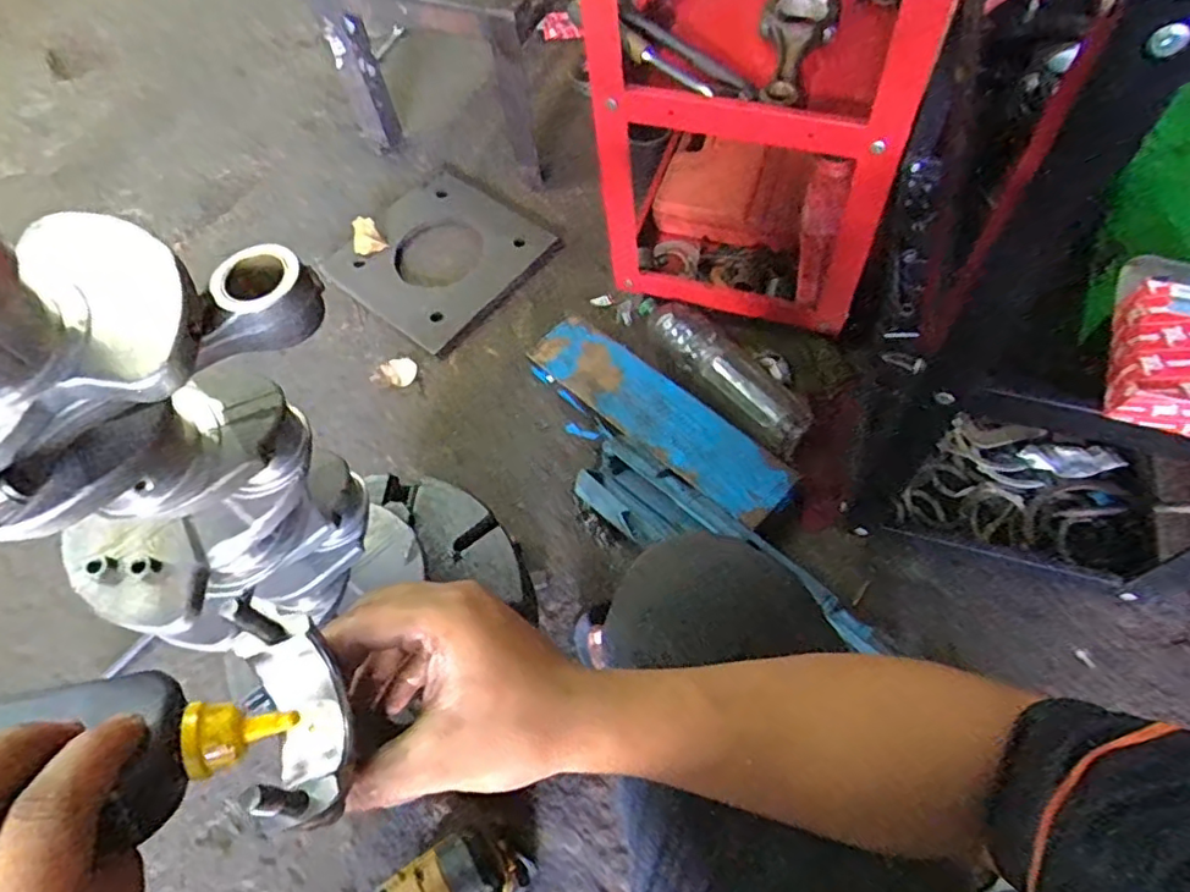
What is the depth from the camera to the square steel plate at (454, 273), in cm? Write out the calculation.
Opposite edges: (377, 316), (503, 201)
True size across the line of sight ≈ 29.4 cm
Apparent size = √((503 - 377)² + (316 - 201)²) = 171 px
Focal length ≈ 700 px
Depth = focal length × true size / apparent size = 700 × 29.4 / 171 = 120.4 cm
